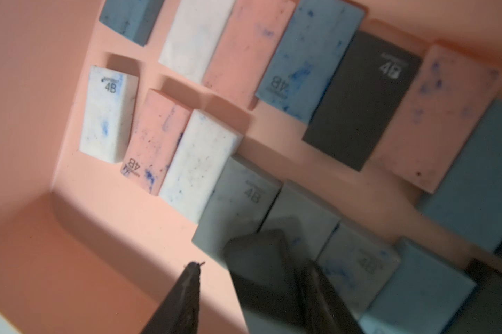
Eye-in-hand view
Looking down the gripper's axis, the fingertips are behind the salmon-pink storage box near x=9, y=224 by 3.3cm.
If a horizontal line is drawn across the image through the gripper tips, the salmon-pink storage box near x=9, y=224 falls above it.
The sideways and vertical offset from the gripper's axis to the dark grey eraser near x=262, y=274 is 0.4cm right and 0.6cm up.
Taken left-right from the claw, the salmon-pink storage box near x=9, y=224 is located 13.5cm left.
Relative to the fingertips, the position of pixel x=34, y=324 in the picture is lower.
